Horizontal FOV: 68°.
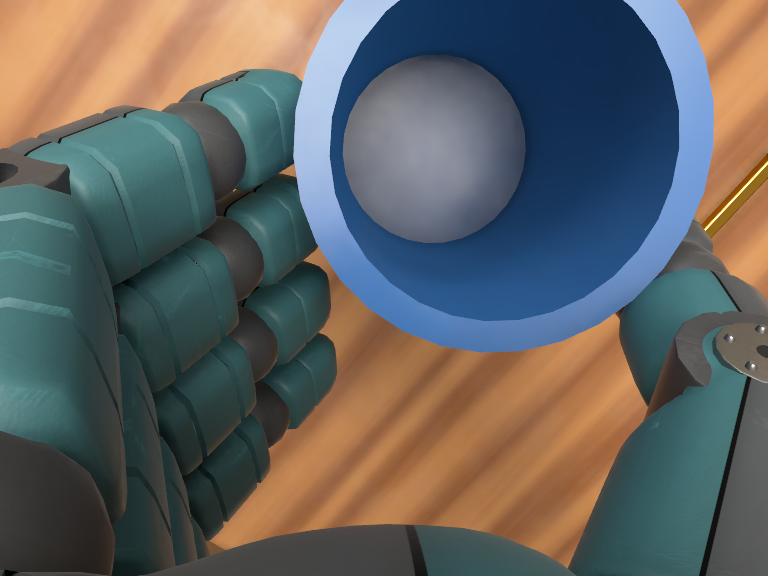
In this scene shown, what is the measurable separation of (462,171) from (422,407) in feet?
0.736

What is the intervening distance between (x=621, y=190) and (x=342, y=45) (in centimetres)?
8.5

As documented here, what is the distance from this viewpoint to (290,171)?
370 millimetres

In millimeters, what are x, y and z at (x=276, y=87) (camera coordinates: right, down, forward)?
(-25, -47, 134)

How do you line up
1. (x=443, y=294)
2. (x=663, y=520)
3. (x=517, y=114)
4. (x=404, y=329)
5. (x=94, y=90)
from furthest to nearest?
(x=94, y=90) > (x=517, y=114) > (x=443, y=294) > (x=404, y=329) > (x=663, y=520)

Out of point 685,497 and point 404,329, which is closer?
point 685,497

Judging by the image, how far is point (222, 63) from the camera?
34.9cm

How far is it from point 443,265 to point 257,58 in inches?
8.56

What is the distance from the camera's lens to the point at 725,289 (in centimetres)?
12.9

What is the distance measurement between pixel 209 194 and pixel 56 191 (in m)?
0.034

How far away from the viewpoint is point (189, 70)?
1.143 feet

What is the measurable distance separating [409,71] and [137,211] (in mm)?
168

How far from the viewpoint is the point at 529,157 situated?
0.245 metres

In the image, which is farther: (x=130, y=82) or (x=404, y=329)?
(x=130, y=82)

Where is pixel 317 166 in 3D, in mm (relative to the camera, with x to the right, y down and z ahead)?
(-15, -27, 129)

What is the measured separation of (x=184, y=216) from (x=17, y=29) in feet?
1.027

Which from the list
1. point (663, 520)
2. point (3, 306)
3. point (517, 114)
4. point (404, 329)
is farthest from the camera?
point (517, 114)

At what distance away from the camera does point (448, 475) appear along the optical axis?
446mm

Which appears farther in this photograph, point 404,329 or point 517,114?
point 517,114

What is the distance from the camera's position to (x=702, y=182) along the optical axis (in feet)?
0.438

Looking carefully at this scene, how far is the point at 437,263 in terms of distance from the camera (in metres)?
0.209

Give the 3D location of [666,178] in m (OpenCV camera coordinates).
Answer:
(0.067, -0.026, 0.136)

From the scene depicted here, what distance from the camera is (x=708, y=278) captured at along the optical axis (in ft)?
0.433
